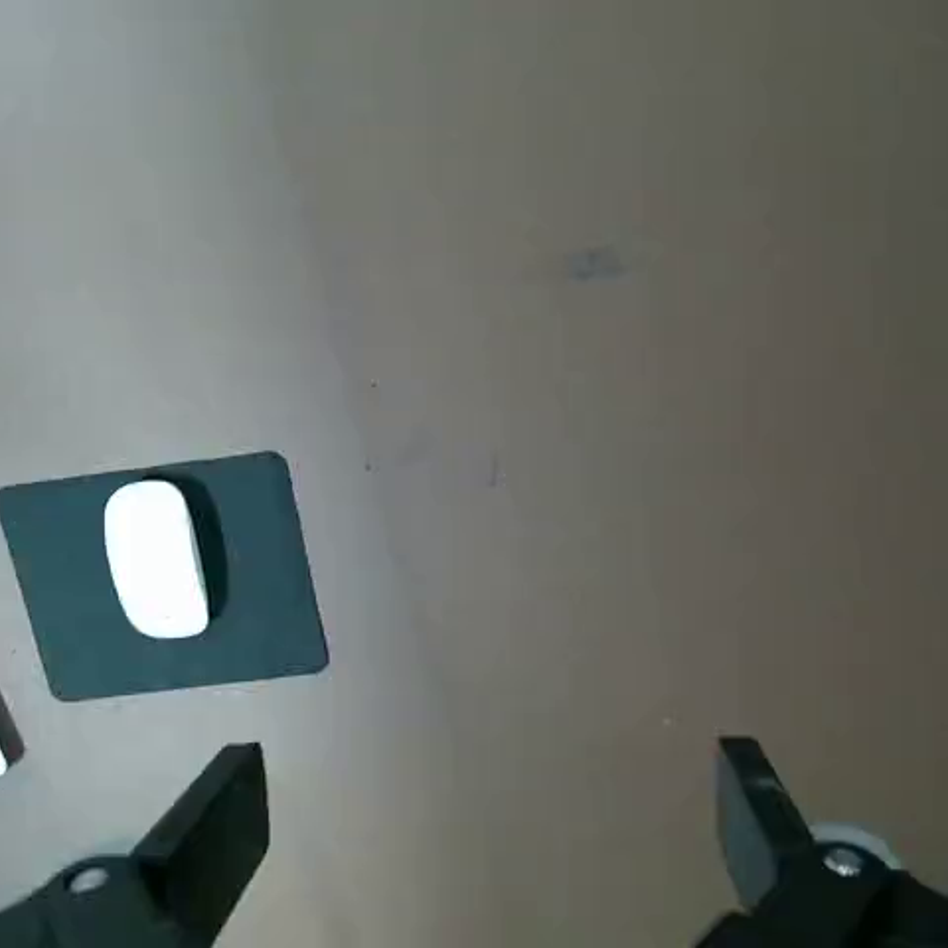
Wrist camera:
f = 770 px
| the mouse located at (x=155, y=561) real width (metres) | 0.06 |
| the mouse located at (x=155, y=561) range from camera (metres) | 0.52 |
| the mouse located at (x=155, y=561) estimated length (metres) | 0.11 |
